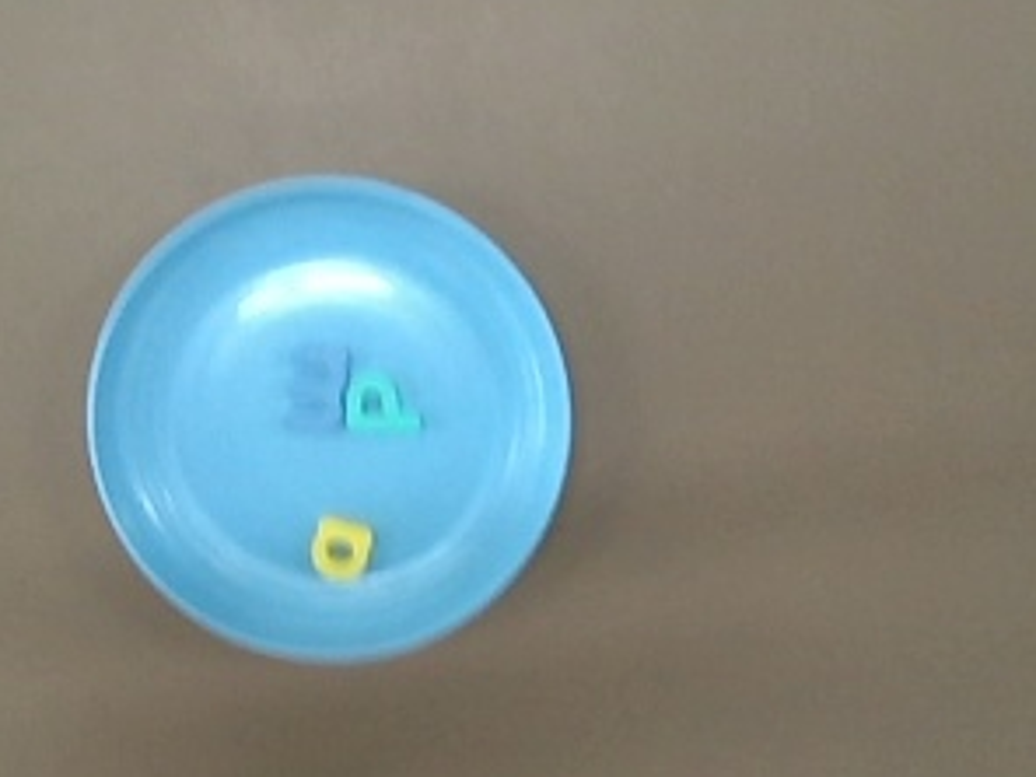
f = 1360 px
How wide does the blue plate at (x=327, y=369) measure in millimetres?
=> 196
